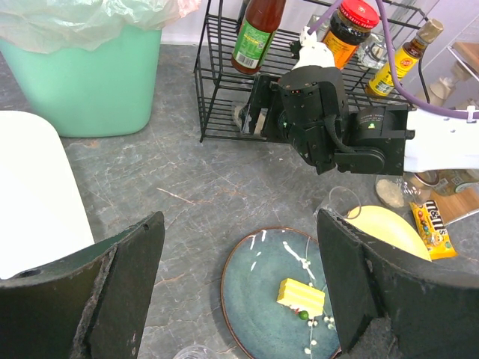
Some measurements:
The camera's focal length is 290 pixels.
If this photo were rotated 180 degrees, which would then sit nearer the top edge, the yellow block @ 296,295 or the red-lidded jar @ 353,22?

the yellow block

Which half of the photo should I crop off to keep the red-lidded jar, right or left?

left

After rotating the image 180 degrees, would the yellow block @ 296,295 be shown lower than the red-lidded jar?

no

